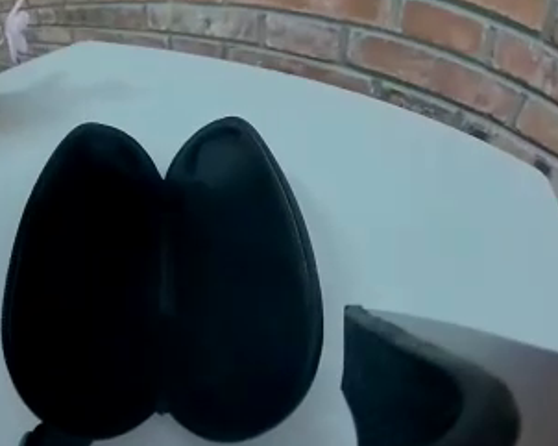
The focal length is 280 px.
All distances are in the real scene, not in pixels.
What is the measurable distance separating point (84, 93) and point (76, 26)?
46.6cm

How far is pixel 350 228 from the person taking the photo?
198 millimetres

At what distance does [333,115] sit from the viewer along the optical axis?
0.30 m

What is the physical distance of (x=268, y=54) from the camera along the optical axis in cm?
39.9

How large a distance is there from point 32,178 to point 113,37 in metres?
0.51

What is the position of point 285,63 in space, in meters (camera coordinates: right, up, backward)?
(0.024, 0.237, -0.402)

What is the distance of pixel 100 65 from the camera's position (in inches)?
12.37

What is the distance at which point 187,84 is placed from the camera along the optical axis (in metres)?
0.30

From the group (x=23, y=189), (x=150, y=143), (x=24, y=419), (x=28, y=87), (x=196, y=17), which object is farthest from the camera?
(x=196, y=17)

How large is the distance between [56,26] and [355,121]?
0.81 meters

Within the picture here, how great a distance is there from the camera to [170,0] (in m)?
0.37

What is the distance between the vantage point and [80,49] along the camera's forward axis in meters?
0.36

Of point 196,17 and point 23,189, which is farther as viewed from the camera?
point 196,17

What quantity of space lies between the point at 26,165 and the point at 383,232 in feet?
0.92

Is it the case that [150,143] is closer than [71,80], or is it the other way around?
[150,143]

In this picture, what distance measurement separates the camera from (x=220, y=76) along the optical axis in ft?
1.07

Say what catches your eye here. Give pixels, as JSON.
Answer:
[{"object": "glasses case", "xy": [161, 276]}]

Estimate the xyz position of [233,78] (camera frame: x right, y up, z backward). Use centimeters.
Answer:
(-4.7, 18.1, -32.6)
